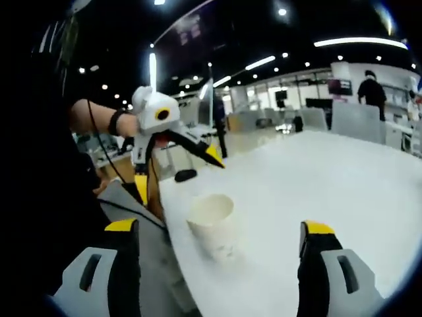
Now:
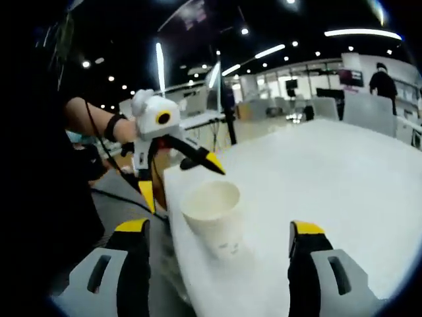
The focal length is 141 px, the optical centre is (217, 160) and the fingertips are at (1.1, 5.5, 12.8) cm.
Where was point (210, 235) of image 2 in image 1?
[208, 239]
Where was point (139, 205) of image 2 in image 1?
[138, 213]
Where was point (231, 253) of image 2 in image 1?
[227, 256]
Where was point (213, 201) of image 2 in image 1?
[211, 210]
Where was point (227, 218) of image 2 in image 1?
[224, 224]
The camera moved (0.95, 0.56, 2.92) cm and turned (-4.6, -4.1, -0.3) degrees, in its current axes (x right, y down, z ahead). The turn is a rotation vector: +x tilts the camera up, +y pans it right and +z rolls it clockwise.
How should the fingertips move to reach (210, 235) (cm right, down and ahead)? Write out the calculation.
Same point in image 1: (208, 239)
Lens distortion: too large to triangulate
Depth ≈ 14.0 cm
Right of the camera ≈ -0.9 cm
Down from the camera ≈ 8.2 cm
Offset = (right, down, depth) − fingertips = (-0.9, 8.2, 14.0) − (1.1, 5.5, 12.8) = (-2.0, 2.7, 1.2) cm
Between the fingers? no
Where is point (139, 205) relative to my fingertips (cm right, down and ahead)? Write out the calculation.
Same point in image 1: (138, 213)
Lens distortion: large, but it mostly cancels out here
Without the rotation = (138, 213) rotated by (4.6, 4.1, 0.3) degrees = (152, 198)
Disparity in x = 152 − 139 = 13 px
Pixels from centre = 152 − 217 = -65 px
Depth = (focal length × move right − pixels from centre × move ahead) / disparity = (141 × 0.95 − (-65) × 2.92) / 13 = (133.95 − (-189.8)) / 13 = 323.75 / 13 = 24.9 cm
Right of the camera ≈ -16.3 cm
Down from the camera ≈ 9.3 cm
Offset = (right, down, depth) − fingertips = (-16.3, 9.3, 24.9) − (1.1, 5.5, 12.8) = (-17.4, 3.8, 12.1) cm
Between the fingers? no
